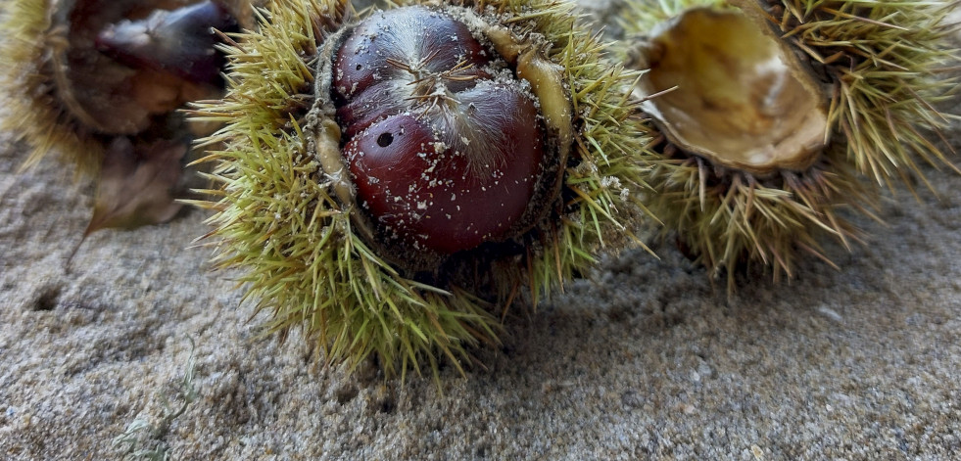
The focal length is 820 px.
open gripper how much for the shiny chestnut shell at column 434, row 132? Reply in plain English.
I'd put it at 1.2 inches.
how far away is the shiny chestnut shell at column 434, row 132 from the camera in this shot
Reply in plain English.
It's about 3.7 inches away.
